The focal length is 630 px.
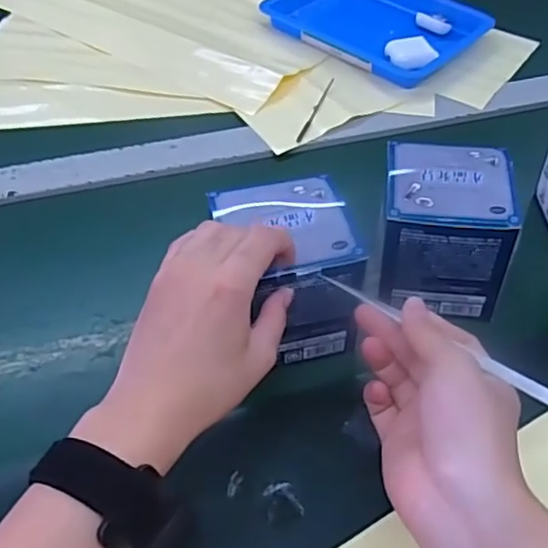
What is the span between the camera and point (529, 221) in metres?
0.506

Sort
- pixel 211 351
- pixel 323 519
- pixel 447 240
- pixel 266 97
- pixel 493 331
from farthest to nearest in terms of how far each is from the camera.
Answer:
pixel 266 97 > pixel 493 331 > pixel 447 240 > pixel 323 519 > pixel 211 351

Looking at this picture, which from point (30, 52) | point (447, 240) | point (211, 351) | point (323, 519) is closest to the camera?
point (211, 351)

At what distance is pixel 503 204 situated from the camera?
380 millimetres

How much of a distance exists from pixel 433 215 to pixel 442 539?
0.194 metres

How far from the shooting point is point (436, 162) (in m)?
0.410

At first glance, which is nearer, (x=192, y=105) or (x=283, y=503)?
(x=283, y=503)

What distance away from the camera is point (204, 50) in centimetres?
66.9

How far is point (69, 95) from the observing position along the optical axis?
634 mm

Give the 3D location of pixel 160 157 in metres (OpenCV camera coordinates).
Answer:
(-0.102, -0.105, 0.567)

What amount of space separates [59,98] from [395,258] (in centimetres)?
40.5

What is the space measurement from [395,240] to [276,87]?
291 millimetres

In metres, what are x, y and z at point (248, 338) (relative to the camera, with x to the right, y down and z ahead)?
(-0.012, 0.031, 0.311)

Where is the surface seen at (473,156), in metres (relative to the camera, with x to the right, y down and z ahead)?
(0.132, -0.078, 0.413)

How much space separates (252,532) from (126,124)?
1.357 feet

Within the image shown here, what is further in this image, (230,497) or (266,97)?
(266,97)

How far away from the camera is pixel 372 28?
0.713m

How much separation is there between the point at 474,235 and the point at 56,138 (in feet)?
1.372

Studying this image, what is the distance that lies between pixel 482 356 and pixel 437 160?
0.151 m

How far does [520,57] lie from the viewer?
0.664 meters

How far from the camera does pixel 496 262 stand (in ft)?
1.293

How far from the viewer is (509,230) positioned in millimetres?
376

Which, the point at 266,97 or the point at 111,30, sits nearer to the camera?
the point at 266,97
